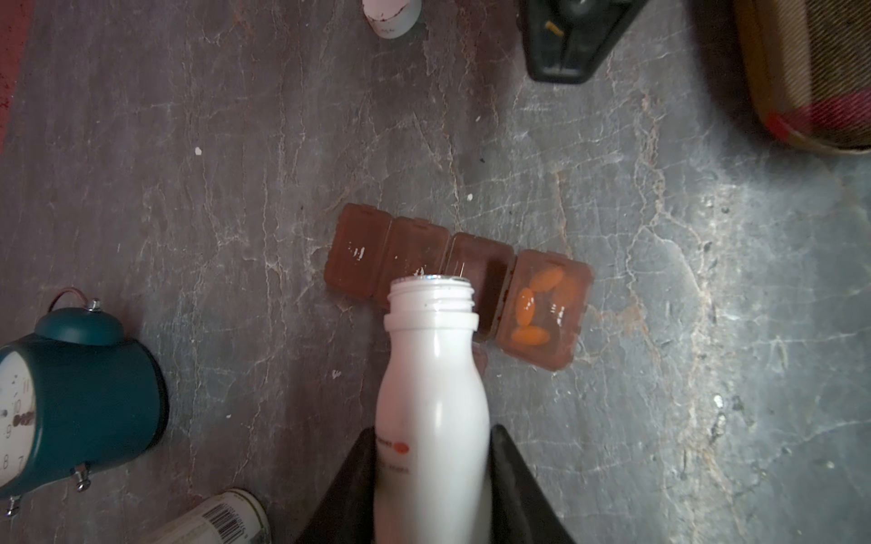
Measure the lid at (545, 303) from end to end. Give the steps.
Physical size ≈ 4.0 cm
Endpoints: (530, 361), (558, 254)
Size in the image = √((558 − 530)² + (361 − 254)²) = 111 px
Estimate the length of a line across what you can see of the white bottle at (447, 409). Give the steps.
Physical size ≈ 3.1 cm
Endpoints: (376, 409), (487, 409)
Size in the image = 487 − 376 = 111 px
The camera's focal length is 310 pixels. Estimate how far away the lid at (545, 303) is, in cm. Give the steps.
Depth = focal length × physical size / size in the image = 310 × 4.0 / 111 = 11.2 cm
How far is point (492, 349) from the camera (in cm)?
14.3
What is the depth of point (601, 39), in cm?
6.9
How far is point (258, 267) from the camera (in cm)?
19.1
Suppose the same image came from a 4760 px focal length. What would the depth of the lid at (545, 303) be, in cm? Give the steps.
Depth = focal length × physical size / size in the image = 4760 × 4.0 / 111 = 171.5 cm
